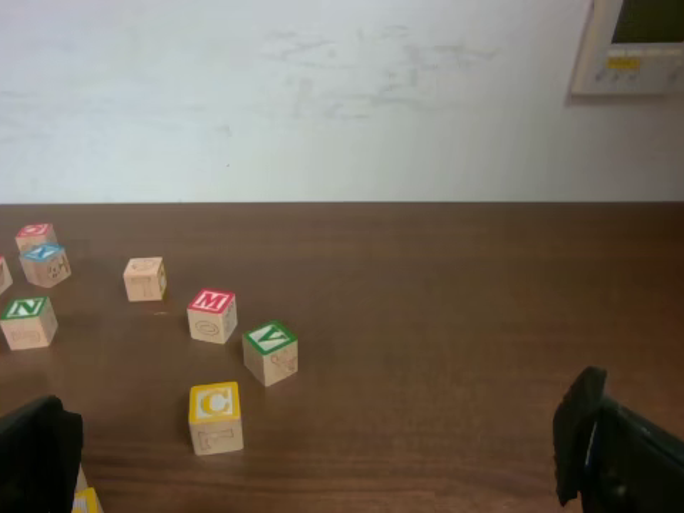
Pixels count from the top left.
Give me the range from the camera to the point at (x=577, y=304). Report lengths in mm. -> 446
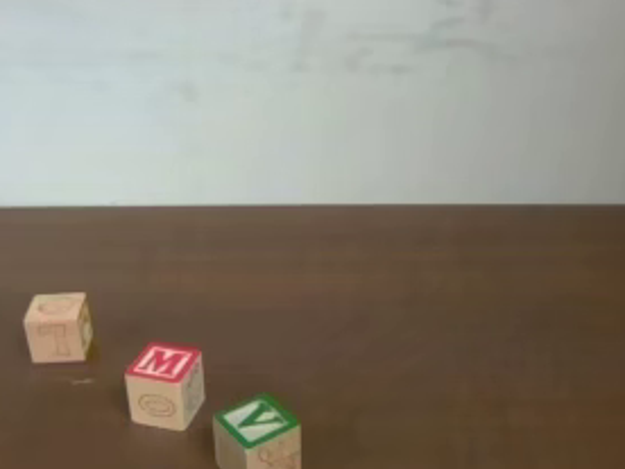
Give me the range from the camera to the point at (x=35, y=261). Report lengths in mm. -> 541
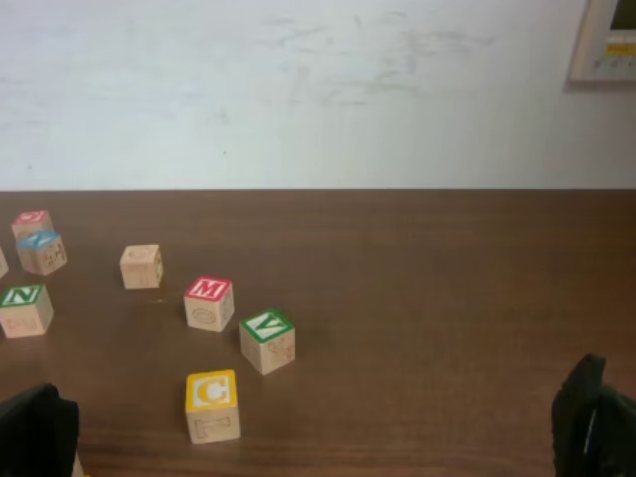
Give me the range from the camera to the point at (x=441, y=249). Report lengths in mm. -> 499
